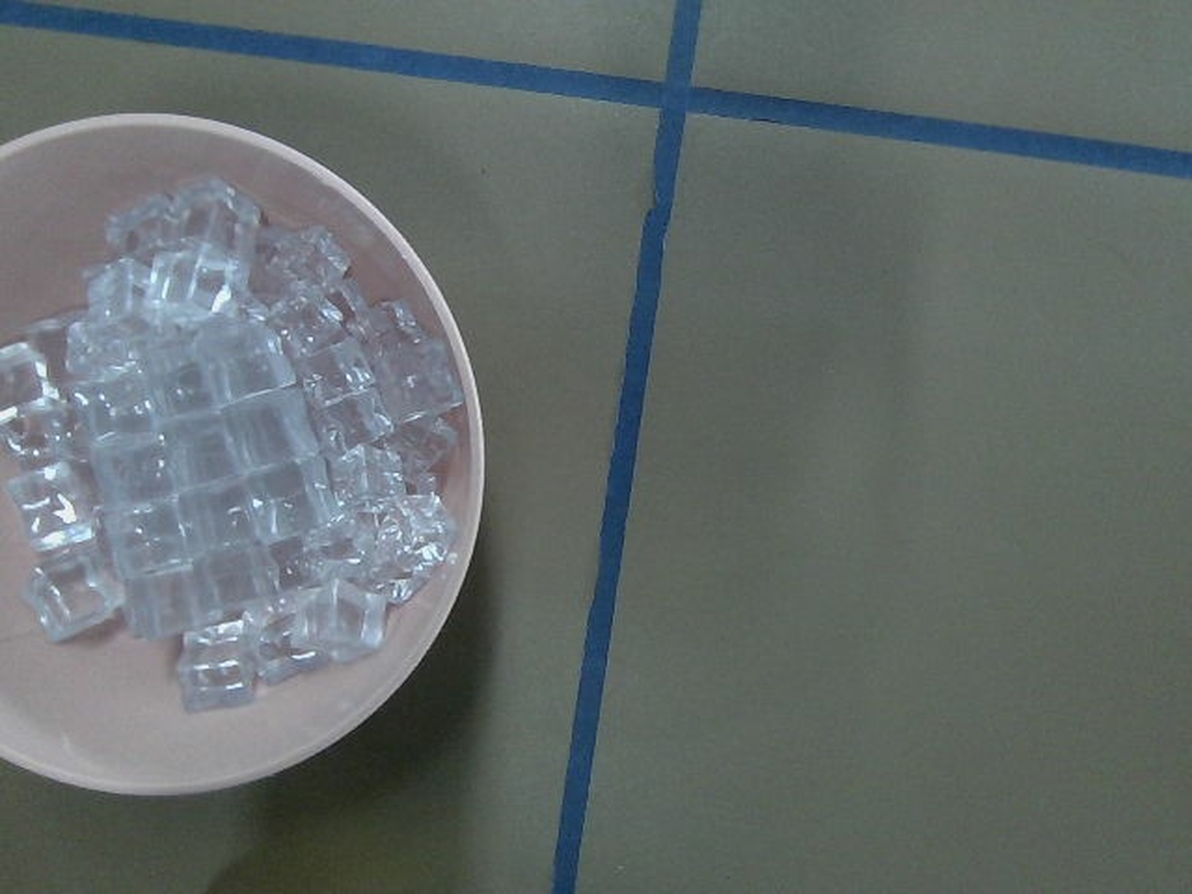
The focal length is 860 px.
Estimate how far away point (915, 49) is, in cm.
33.9
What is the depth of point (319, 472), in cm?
29.8
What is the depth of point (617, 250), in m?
0.344
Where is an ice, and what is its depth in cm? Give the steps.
Location: (56, 494)
Opposite edges: (43, 468), (68, 542)
Span in the image = √((68 - 43)² + (542 - 468)²) = 78 px
Physical span ≈ 2.7 cm
Distance from the camera = focal length · physical span / span in the image = 860 · 2.7 / 78 = 29.8 cm
